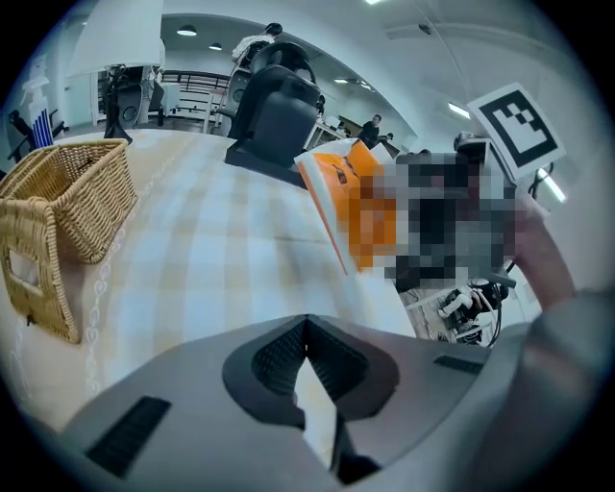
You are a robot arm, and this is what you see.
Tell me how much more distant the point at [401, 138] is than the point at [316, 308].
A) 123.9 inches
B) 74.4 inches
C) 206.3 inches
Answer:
A)
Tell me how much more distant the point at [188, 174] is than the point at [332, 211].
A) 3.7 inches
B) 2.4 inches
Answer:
B)
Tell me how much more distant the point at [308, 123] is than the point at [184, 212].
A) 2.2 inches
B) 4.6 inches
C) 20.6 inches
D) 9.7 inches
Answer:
B)
